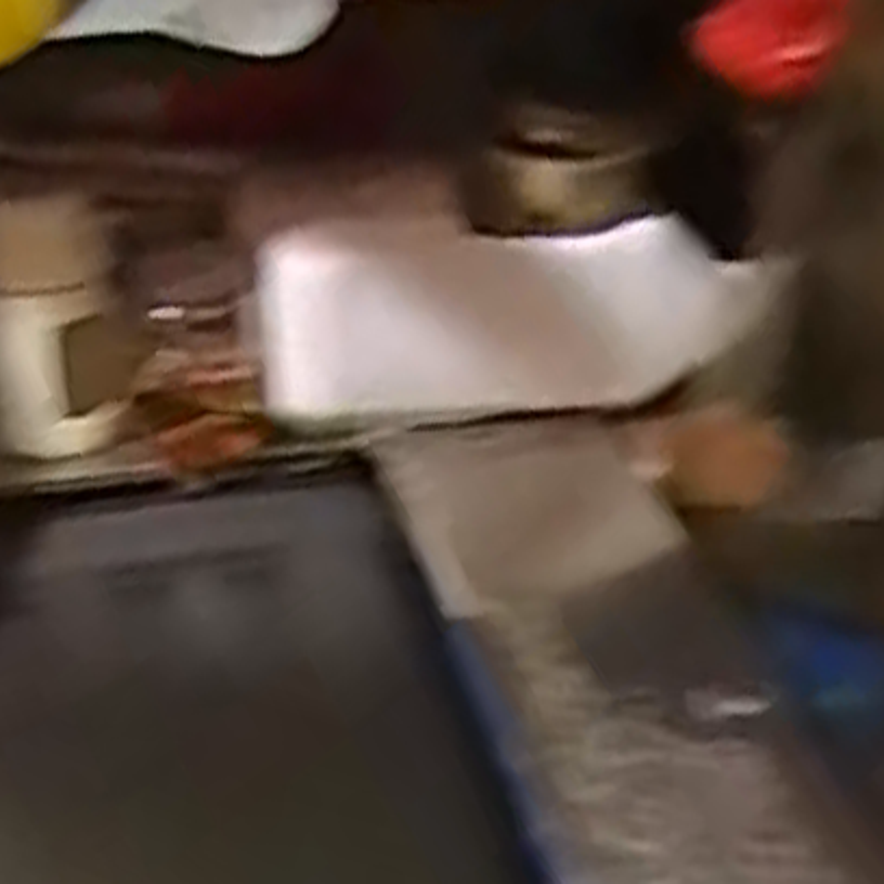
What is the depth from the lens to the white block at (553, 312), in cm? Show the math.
Edges: (256, 305), (786, 271)
True size across the view ≈ 30.5 cm
Apparent size = √((786 - 256)² + (305 - 271)²) = 531 px
Focal length ≈ 1660 px
Depth = focal length · true size / apparent size = 1660 · 30.5 / 531 = 95.3 cm
